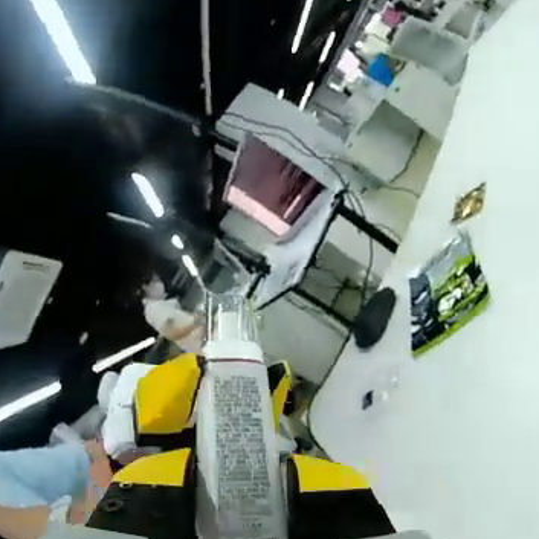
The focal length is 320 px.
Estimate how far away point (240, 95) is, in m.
4.048
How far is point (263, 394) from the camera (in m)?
0.109
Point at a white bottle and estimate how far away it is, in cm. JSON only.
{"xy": [240, 475], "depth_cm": 9.0}
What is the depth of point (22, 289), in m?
2.250
